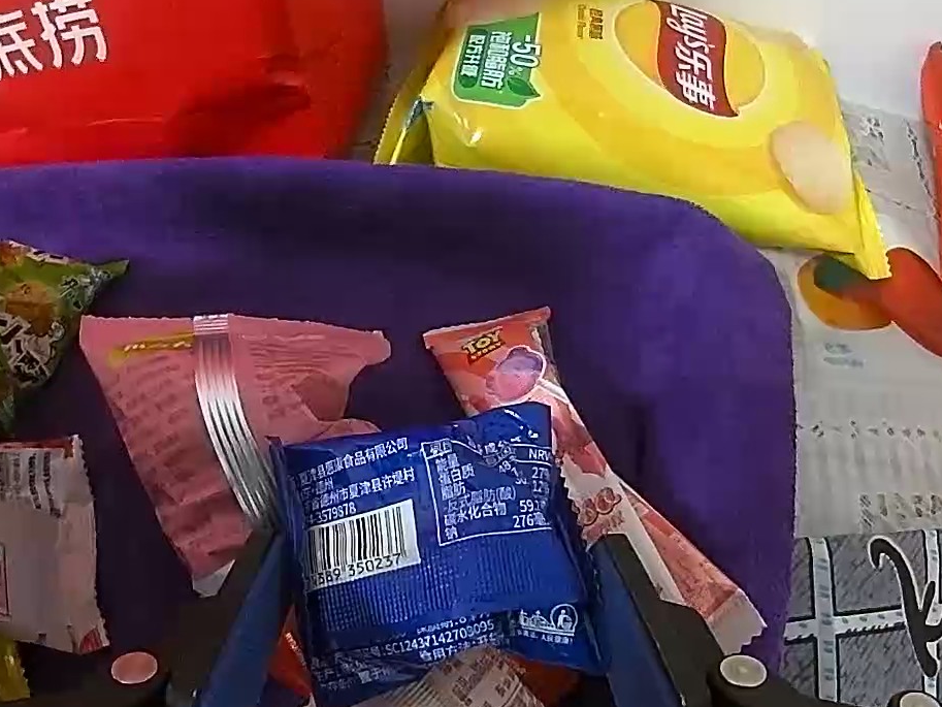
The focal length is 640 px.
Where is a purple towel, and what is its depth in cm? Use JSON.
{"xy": [670, 317], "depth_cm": 17.2}
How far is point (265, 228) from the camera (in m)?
0.202
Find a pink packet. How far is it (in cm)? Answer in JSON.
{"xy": [297, 373], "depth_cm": 13.6}
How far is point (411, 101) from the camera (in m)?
0.204
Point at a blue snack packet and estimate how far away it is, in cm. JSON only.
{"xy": [440, 526], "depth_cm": 10.4}
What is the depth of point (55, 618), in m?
0.144
